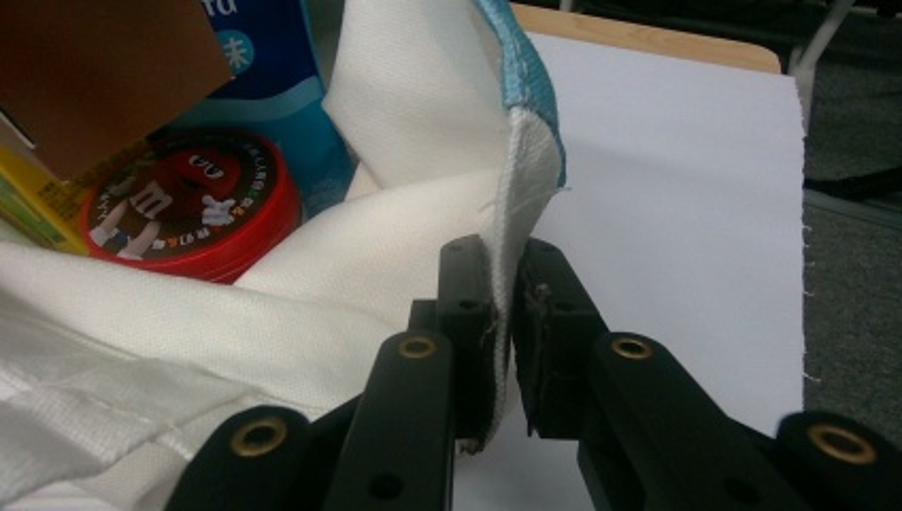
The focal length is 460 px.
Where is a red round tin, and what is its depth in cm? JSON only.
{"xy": [186, 216], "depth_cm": 13.9}
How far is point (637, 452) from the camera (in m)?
0.06
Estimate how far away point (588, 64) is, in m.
0.32
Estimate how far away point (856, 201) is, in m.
1.05
